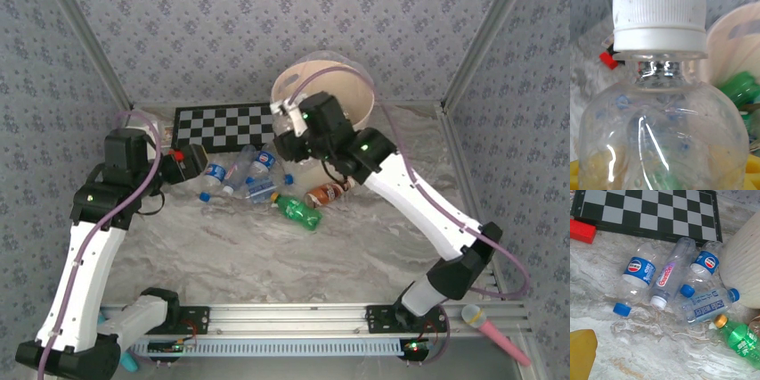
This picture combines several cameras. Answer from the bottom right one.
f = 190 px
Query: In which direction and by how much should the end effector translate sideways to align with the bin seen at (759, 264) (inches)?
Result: My estimate is 5.5 in right.
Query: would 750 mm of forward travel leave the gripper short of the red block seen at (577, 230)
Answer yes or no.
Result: No.
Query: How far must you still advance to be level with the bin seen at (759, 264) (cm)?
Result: I'd say 26.7 cm.
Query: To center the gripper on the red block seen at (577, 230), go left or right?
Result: Should be left.
